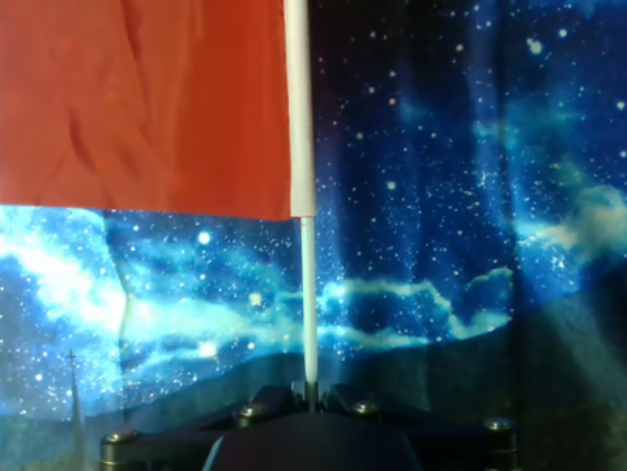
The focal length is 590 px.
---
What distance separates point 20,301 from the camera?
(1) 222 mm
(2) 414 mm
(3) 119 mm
2
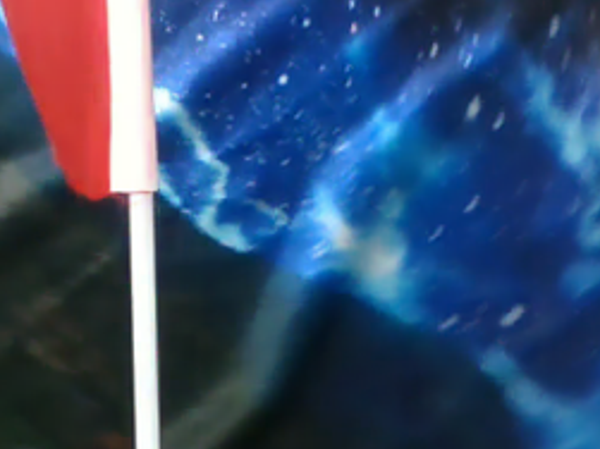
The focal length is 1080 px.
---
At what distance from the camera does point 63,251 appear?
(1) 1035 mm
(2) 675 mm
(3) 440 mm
2
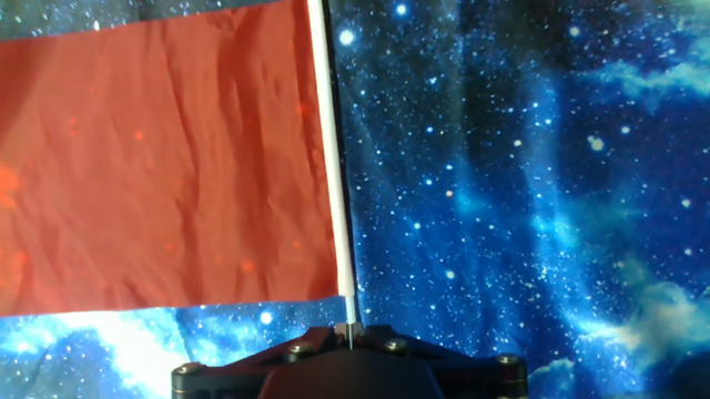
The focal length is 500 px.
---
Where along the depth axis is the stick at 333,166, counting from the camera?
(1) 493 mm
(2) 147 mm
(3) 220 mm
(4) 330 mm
4
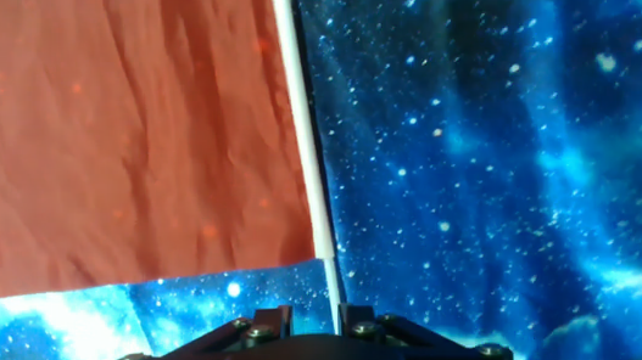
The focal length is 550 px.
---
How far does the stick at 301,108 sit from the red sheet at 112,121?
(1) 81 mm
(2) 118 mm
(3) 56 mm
2
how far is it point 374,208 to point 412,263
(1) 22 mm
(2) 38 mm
2
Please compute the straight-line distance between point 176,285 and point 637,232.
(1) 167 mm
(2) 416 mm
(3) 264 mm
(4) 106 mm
3
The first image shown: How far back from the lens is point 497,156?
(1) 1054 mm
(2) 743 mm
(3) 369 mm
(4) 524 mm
3
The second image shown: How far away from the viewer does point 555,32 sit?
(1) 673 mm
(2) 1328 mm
1
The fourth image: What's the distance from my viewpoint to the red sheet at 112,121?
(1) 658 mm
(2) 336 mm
2
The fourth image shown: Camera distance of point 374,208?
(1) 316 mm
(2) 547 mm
1
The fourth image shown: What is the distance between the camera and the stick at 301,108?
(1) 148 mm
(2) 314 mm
2
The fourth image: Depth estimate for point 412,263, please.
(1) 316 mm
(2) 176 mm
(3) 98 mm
1
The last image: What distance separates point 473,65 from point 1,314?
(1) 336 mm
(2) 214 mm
1
